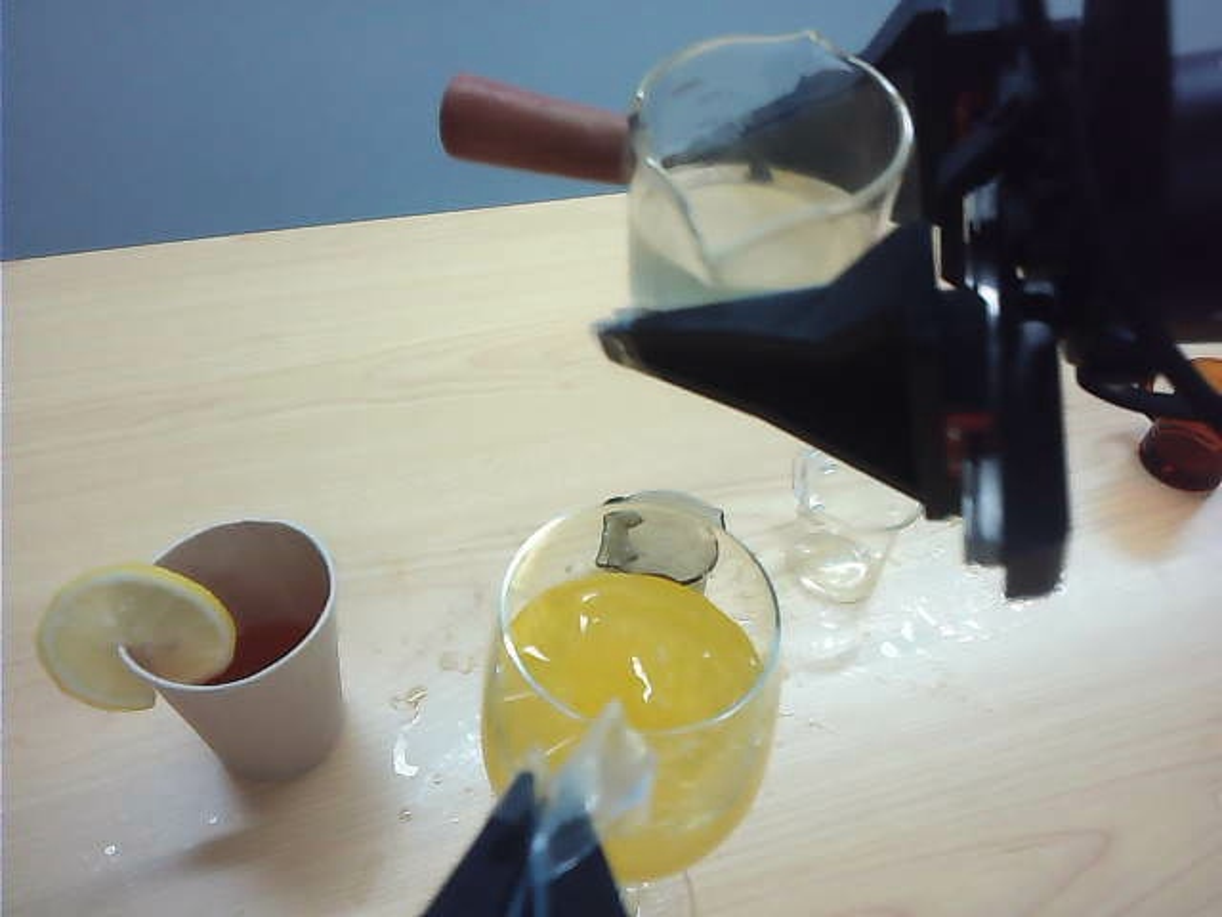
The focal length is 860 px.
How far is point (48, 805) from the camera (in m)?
0.353
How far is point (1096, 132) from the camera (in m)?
0.155
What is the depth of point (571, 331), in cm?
60.2
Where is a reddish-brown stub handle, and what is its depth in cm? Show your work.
Location: (493, 123)
Edges: (439, 111), (625, 146)
Apparent size = sqrt((625 - 439)^2 + (146 - 111)^2) = 189 px
Actual size: about 4.5 cm
Distance = focal length * actual size / apparent size = 860 * 4.5 / 189 = 20.5 cm
